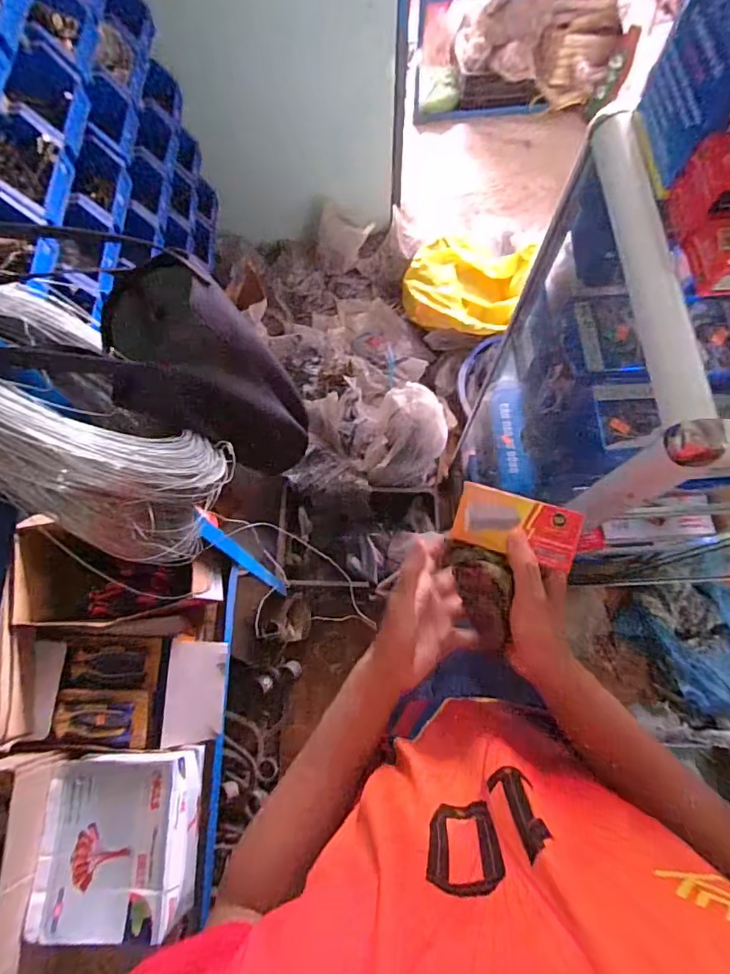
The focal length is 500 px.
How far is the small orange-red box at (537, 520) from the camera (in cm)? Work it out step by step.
Endpoints: (456, 509), (578, 546)
Real span ≈ 11.7 cm
Span in the image = √((578 − 456)² + (546 − 509)²) = 127 px
Depth = focal length × real span / span in the image = 500 × 11.7 / 127 = 46.1 cm
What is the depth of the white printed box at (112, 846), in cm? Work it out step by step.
Endpoints: (112, 754), (112, 945)
Real span ≈ 25.1 cm
Span in the image = 945 − 754 = 191 px
Depth = focal length × real span / span in the image = 500 × 25.1 / 191 = 65.7 cm
